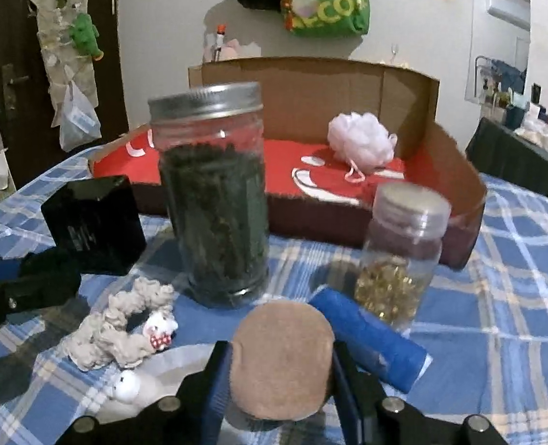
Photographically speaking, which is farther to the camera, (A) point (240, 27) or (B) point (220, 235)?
(A) point (240, 27)

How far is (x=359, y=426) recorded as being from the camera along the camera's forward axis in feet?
0.205

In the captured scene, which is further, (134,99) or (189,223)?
(134,99)

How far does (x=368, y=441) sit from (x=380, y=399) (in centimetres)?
1.7

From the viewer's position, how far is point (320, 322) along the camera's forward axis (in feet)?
0.375

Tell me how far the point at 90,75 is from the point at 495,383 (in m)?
1.710

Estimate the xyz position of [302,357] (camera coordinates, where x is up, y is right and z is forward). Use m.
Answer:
(-0.050, 0.011, 0.101)

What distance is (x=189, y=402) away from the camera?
72 millimetres

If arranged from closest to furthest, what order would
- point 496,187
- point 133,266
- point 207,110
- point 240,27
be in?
point 207,110
point 133,266
point 496,187
point 240,27

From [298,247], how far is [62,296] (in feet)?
0.548

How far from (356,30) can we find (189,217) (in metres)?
1.170

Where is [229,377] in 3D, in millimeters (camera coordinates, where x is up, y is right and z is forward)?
(-59, -17, 101)

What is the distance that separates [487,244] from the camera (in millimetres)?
235

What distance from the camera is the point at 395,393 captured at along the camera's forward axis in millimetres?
122

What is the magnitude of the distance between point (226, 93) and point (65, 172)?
0.494 m

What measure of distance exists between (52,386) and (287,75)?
452 millimetres

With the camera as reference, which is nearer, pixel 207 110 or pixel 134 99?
pixel 207 110

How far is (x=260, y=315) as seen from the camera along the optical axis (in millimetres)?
120

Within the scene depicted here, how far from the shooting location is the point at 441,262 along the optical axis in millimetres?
206

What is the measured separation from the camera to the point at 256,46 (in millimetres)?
1183

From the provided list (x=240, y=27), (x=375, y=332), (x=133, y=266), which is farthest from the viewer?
(x=240, y=27)

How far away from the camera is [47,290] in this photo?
123 millimetres

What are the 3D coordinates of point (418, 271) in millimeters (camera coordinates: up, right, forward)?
(-23, 75, 139)
